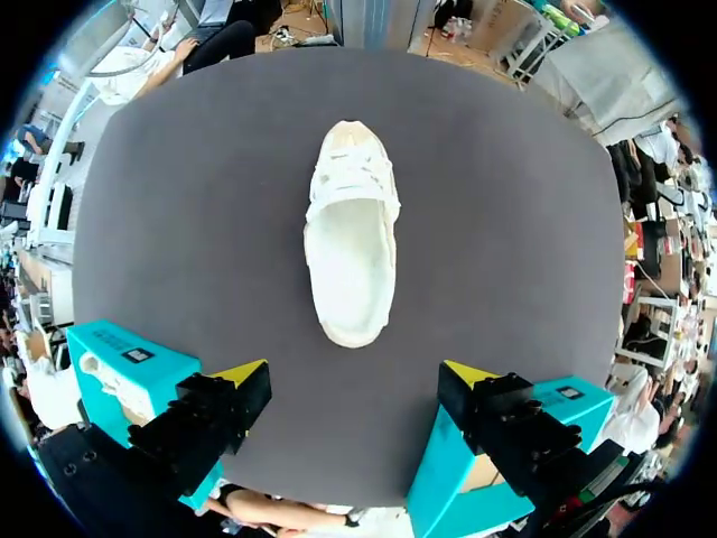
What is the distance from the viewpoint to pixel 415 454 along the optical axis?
0.33 m

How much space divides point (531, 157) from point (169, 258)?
0.70 m

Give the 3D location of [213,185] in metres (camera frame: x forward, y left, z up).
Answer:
(0.324, 0.237, 0.148)

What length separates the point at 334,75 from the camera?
32.1 centimetres

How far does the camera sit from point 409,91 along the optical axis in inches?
12.71

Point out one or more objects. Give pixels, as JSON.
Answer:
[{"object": "open teal shoebox", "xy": [483, 494]}]

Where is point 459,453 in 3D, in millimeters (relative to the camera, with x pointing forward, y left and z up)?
(218, -133, -229)

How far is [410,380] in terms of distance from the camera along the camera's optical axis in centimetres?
32.8

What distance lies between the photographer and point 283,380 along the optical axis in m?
0.33

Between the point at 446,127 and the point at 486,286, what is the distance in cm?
27.2

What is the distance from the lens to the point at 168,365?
270 millimetres

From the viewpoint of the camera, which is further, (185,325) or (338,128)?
(185,325)

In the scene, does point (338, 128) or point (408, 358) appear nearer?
point (338, 128)

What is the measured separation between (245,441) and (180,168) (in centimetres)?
52.6

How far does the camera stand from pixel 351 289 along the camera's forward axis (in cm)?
24.1

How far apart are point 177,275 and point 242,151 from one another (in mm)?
237

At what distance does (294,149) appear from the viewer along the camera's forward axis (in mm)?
324
